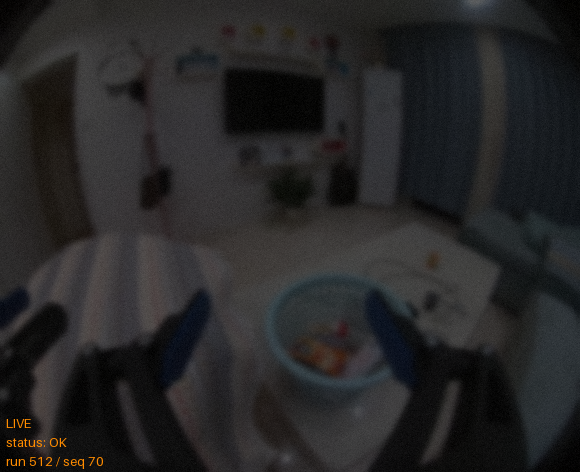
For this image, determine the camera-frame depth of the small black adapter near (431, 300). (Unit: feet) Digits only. 2
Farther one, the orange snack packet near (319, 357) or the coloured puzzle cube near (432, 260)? coloured puzzle cube
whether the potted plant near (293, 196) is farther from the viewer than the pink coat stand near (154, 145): yes
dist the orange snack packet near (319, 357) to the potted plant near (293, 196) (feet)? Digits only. 6
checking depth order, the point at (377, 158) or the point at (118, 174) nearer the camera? point at (118, 174)
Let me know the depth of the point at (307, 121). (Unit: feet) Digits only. 7
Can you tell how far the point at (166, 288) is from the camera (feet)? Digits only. 1
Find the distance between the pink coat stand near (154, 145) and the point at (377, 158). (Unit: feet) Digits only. 7
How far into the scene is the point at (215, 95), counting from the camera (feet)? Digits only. 5
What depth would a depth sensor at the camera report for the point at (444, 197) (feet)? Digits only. 7
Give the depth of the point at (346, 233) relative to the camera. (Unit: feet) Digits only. 7
